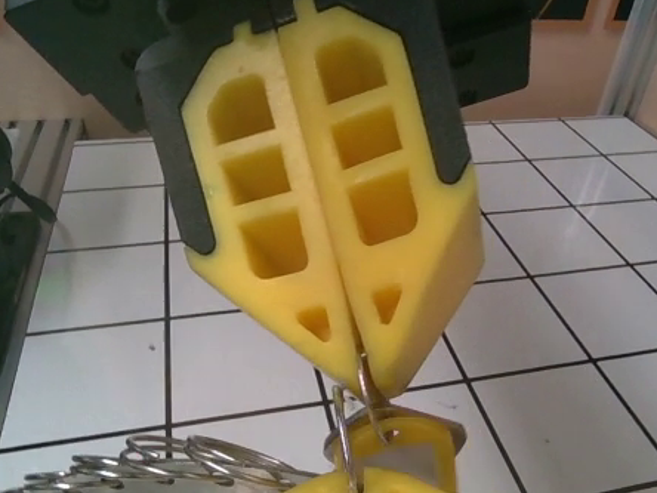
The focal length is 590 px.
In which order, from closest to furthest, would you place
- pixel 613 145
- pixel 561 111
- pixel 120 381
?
pixel 120 381 → pixel 613 145 → pixel 561 111

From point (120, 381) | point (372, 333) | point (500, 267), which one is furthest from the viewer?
point (500, 267)

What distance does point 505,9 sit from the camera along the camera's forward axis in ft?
0.45

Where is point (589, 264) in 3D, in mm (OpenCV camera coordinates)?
(233, 16, 512)

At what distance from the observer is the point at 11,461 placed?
33.5cm

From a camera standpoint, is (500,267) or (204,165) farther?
(500,267)

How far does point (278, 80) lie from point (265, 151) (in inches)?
0.47

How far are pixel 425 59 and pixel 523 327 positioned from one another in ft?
1.26

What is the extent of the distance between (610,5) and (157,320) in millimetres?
694

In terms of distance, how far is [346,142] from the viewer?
98 mm

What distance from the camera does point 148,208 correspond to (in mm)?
559

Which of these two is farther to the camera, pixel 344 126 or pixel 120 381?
pixel 120 381

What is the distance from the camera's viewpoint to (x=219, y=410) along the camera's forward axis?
1.210ft

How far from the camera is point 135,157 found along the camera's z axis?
639mm

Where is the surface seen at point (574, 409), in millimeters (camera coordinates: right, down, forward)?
(165, 109, 378)

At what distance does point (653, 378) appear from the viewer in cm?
40.3

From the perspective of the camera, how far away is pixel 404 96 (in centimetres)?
9.4

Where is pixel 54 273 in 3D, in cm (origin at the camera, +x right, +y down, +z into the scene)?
(-22.1, 2.2, 47.6)

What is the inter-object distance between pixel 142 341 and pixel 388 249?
0.36 meters

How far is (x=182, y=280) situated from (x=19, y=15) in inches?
14.64

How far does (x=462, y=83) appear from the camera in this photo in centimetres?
15.0

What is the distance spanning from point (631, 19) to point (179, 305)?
69.5 cm

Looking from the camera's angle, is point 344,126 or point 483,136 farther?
point 483,136
